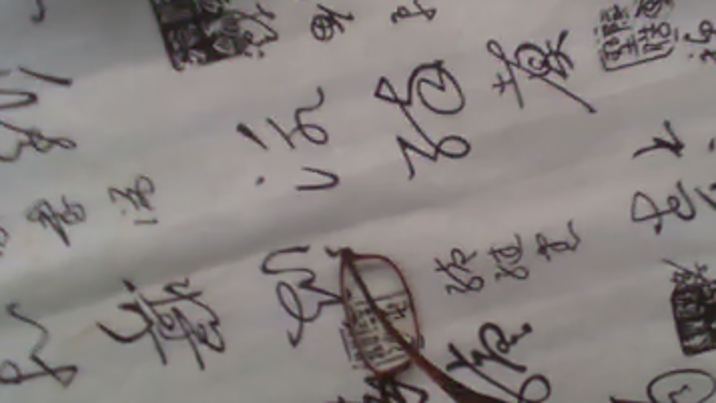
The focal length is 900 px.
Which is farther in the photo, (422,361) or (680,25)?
(422,361)

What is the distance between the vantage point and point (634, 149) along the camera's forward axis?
0.35 meters

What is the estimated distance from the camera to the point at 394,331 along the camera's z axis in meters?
0.36

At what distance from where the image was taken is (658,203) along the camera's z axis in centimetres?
35.1

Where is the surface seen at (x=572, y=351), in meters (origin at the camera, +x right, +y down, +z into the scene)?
(0.087, 0.061, 0.361)

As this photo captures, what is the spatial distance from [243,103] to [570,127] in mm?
125

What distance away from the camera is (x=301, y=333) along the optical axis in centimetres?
36.3

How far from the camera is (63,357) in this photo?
0.37 m

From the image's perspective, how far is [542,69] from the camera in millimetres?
345

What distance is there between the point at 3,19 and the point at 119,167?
6.5cm

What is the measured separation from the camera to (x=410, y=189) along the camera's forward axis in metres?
0.35

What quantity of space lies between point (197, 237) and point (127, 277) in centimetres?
3.1

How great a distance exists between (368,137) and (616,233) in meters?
0.11

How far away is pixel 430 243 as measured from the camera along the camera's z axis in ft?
1.17

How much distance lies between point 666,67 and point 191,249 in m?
0.20

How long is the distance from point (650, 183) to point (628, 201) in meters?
0.01

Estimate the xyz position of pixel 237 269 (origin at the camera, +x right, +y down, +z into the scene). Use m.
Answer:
(-0.046, 0.027, 0.360)

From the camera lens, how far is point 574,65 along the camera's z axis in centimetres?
34.5

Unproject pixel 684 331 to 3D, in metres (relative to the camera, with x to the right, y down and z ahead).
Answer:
(0.134, 0.053, 0.359)
